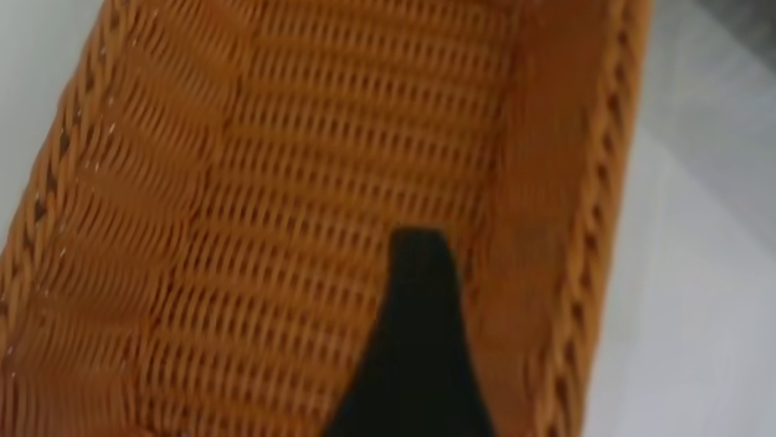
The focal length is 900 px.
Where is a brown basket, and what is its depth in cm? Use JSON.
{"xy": [335, 144], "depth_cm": 39.2}
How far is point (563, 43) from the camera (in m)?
0.363
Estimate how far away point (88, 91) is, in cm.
33.3
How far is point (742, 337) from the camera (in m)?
0.358
